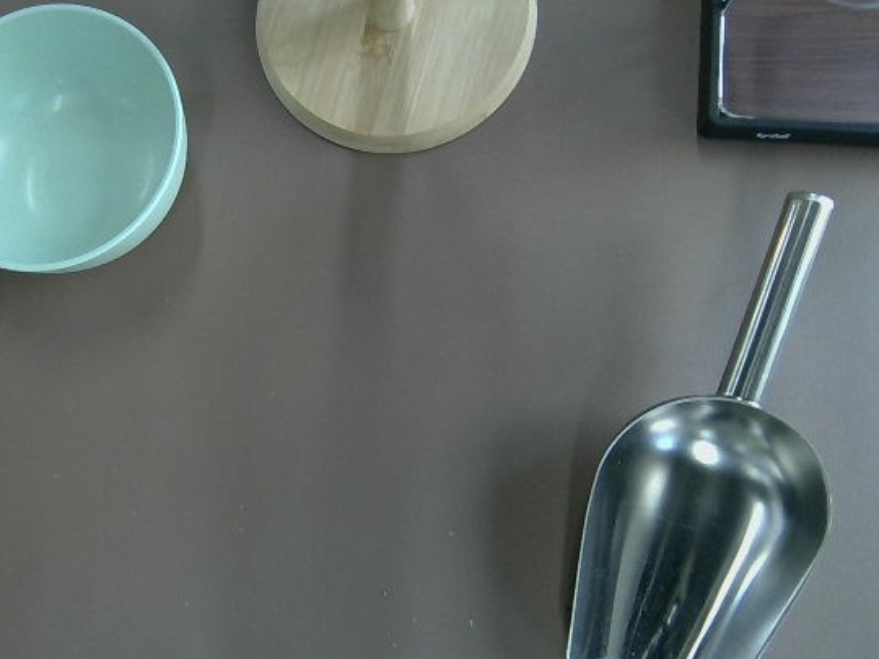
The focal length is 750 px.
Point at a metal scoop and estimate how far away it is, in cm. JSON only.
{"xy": [702, 567], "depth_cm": 33.6}
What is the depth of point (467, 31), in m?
0.395
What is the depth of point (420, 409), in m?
0.377
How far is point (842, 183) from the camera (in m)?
0.374
